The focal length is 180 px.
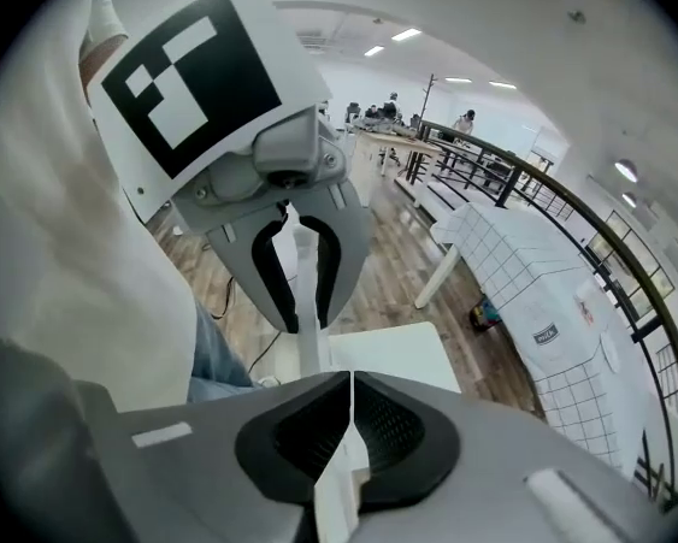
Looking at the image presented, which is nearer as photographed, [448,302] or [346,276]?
[346,276]

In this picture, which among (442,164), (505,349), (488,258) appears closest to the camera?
(488,258)

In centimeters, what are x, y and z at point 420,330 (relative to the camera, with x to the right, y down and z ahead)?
(29.5, 21.3, 59.8)

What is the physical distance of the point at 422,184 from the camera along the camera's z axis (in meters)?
1.95

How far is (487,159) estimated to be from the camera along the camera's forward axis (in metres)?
2.47

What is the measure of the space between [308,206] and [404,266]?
54.24 inches

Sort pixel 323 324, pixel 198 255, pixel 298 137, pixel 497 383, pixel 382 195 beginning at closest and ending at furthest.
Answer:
pixel 298 137, pixel 323 324, pixel 497 383, pixel 198 255, pixel 382 195

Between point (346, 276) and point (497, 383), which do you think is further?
point (497, 383)

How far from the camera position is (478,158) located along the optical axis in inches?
88.45

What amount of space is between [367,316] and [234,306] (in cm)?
83.5

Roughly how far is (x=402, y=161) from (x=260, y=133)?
4.11 m

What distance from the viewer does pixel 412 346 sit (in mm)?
560

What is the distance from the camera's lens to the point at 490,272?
54.9 cm

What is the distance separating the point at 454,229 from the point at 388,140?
1.33m

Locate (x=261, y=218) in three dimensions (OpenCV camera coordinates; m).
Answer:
(-0.051, -0.035, 0.114)

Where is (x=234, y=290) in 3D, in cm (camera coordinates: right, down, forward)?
(-69.7, 12.2, 112.5)

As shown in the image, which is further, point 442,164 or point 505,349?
point 442,164

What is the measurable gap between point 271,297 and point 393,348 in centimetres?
53.6

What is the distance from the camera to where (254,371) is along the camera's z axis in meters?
0.82

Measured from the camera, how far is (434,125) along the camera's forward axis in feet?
5.68

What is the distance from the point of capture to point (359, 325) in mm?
1033

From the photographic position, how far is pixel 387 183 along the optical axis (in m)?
2.55

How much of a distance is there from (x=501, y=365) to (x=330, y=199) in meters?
1.47
